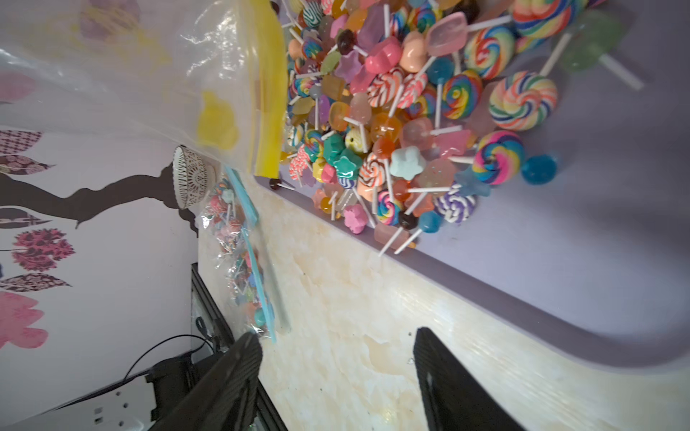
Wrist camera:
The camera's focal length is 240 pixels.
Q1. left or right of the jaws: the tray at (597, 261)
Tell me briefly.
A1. From what I can see, right.

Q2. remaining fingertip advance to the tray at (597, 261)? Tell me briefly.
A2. That'd be 3.1 cm.

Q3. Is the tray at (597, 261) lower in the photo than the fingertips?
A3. No.

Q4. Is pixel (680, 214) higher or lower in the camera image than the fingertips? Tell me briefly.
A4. In the camera image, pixel (680, 214) appears higher than the fingertips.

